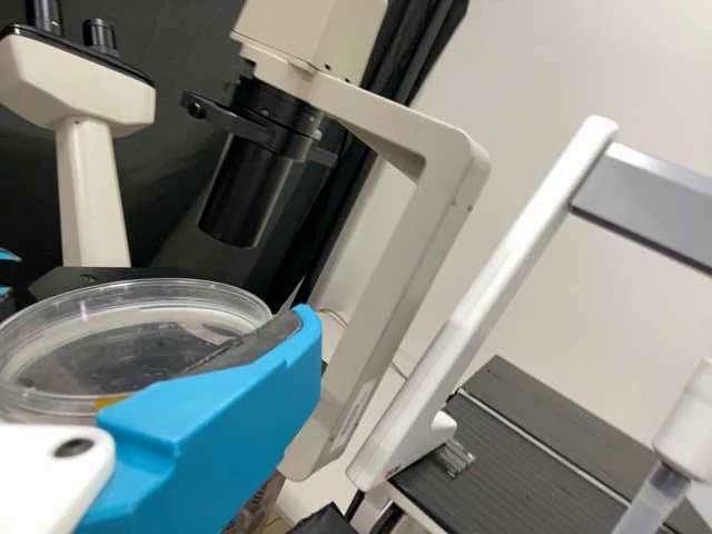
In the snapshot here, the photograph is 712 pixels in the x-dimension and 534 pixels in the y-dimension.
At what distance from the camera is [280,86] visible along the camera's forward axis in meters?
0.32

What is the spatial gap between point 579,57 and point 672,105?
179mm

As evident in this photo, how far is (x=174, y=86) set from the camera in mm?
692

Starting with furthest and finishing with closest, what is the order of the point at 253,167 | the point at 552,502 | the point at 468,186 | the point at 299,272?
the point at 299,272 → the point at 552,502 → the point at 253,167 → the point at 468,186

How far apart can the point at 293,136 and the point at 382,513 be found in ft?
0.89

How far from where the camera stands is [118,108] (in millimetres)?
478

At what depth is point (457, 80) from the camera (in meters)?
1.02

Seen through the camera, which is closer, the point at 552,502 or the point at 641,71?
the point at 552,502

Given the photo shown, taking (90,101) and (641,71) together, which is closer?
(90,101)

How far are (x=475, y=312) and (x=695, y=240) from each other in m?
0.13

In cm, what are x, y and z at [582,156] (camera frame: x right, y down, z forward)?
(14.2, -6.9, 31.6)

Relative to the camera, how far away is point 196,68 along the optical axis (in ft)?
2.30

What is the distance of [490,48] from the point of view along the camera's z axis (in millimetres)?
989

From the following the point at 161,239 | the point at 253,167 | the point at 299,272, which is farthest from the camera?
the point at 299,272

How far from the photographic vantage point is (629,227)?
30.2 centimetres

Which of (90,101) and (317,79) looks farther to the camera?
(90,101)

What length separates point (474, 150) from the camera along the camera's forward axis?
0.26 meters

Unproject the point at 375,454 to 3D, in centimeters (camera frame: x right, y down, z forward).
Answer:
(1.2, 12.1, 32.2)

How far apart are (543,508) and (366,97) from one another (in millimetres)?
354

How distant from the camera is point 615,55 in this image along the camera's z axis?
87.6 cm

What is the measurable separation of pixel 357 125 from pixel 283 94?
0.07m

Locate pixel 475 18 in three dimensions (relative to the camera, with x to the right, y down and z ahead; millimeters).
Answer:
(238, -495, 1006)

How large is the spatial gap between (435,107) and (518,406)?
0.66 metres
